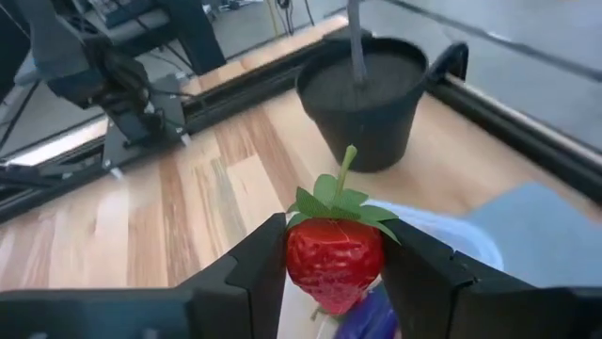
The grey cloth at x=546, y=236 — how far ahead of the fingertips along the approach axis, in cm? 9.4 centimeters
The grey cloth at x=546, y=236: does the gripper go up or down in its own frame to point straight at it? down
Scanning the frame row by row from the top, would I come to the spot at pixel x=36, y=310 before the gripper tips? no
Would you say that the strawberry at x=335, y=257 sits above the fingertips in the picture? no
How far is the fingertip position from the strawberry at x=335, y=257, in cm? 2.4 centimeters
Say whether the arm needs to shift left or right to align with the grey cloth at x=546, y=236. right
